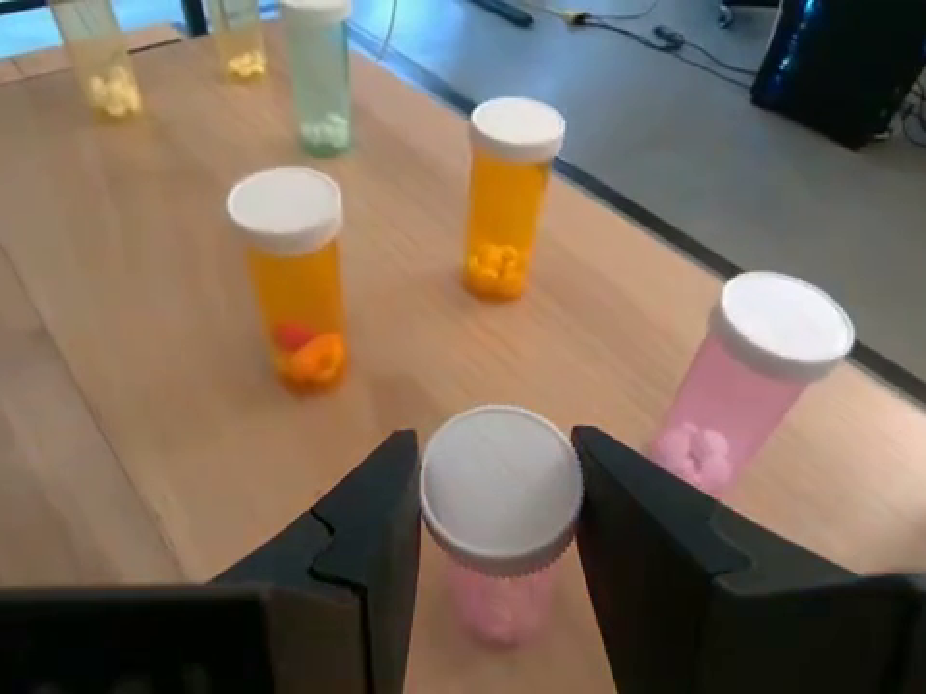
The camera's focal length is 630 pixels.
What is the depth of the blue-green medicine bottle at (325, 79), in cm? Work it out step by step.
True span ~ 2.3 cm
Edges: (292, 79), (348, 79)
Span in pixels = 348 - 292 = 56 px
Depth = focal length * true span / span in pixels = 630 * 2.3 / 56 = 25.9 cm
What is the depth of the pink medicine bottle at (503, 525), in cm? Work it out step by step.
True span ~ 2.0 cm
Edges: (427, 525), (573, 525)
Span in pixels = 573 - 427 = 146 px
Depth = focal length * true span / span in pixels = 630 * 2.0 / 146 = 8.6 cm
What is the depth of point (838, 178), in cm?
211.5
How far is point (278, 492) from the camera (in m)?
0.164
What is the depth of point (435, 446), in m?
0.094
